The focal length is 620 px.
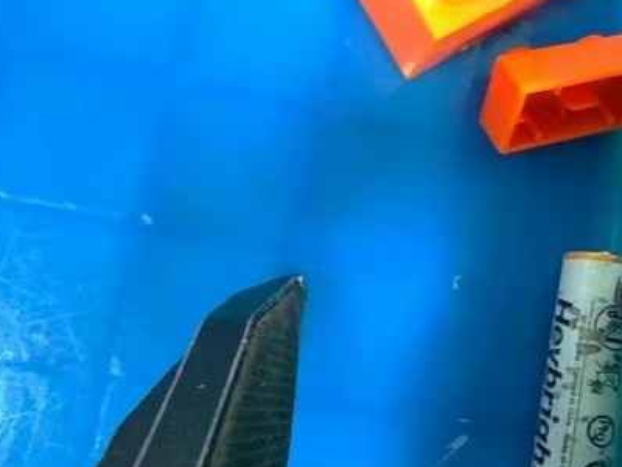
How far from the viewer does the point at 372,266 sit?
116mm

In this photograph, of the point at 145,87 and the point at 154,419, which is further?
the point at 145,87

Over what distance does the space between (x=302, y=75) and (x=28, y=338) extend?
2.76 inches

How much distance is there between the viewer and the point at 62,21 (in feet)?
0.396

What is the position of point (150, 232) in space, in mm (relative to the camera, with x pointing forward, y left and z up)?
(113, 29, 0)

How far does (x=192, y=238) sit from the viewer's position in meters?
0.114

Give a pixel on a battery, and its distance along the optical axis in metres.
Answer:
(587,393), 0.107 metres

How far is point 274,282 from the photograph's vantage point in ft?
0.338

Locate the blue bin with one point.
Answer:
(64, 95)

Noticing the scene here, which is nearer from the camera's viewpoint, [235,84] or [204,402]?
[204,402]

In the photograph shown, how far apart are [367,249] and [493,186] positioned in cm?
3.0

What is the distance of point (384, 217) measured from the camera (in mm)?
118

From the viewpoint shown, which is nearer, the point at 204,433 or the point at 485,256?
the point at 204,433

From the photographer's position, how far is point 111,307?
11.2 centimetres

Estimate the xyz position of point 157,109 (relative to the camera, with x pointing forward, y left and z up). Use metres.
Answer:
(0.121, 0.029, 0.024)

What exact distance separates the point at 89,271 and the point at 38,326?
0.012 m

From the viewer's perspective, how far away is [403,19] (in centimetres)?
11.4

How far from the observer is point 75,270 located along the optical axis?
4.37 inches

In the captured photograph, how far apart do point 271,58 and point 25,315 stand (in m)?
0.066
